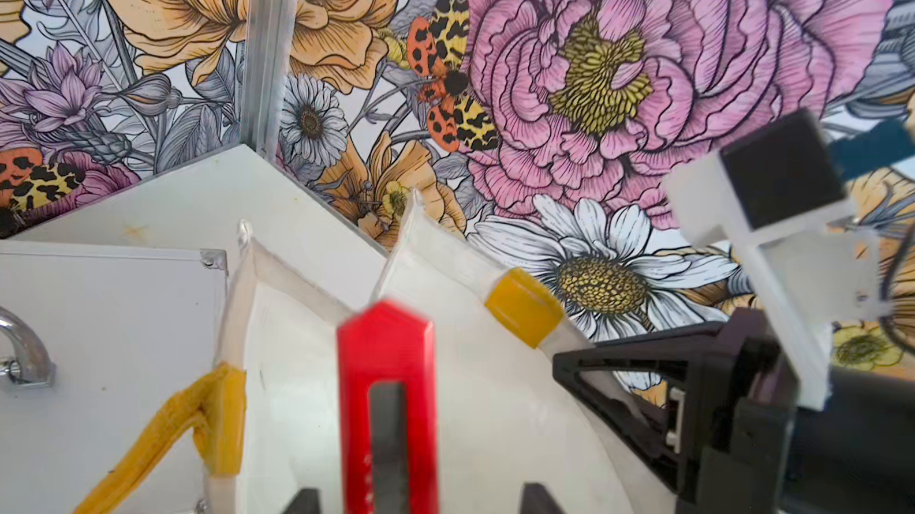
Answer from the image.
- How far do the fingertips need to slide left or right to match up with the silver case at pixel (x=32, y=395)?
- It comes to 18.5 cm to the left.
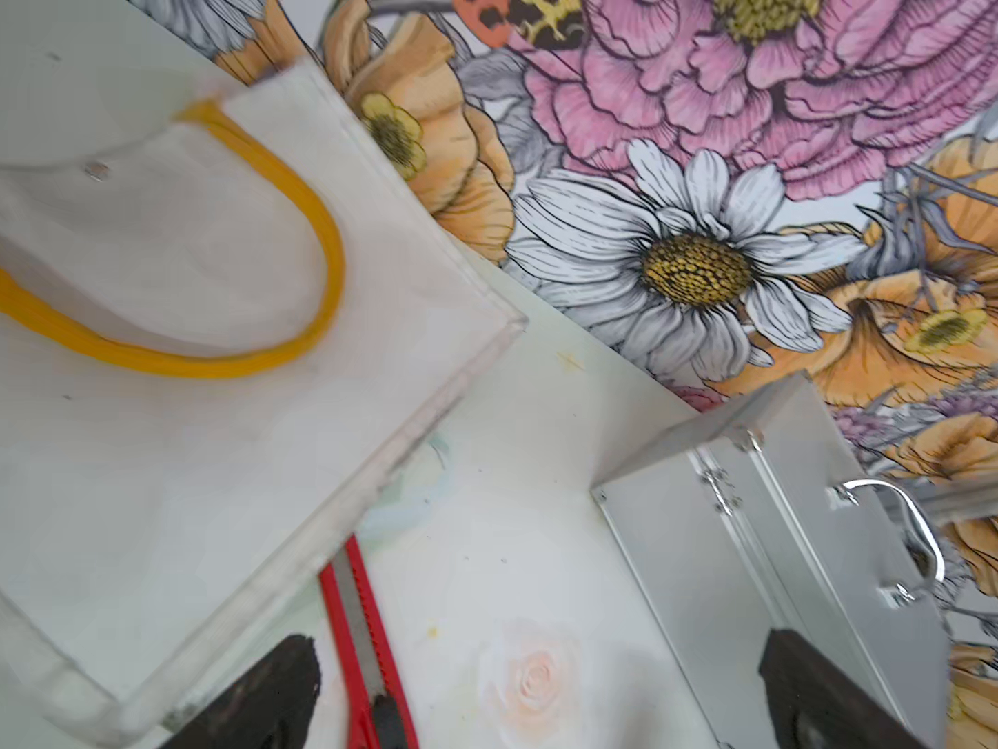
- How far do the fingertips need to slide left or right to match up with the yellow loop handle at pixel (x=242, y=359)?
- It comes to 17.1 cm to the left.
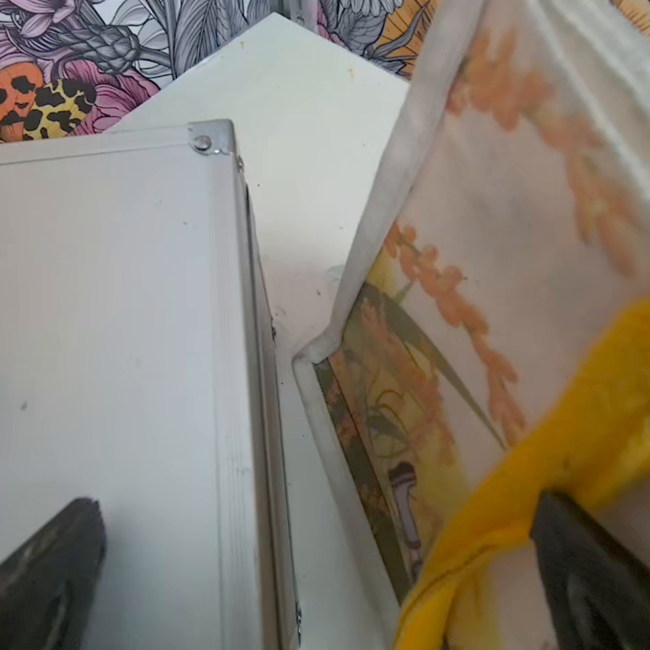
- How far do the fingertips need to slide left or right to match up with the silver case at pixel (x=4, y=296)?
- It comes to 9.3 cm to the left.
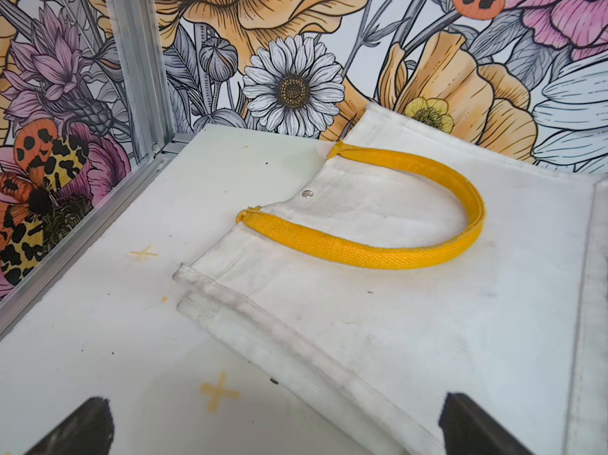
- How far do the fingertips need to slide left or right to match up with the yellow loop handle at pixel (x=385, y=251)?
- It comes to 7.0 cm to the right.
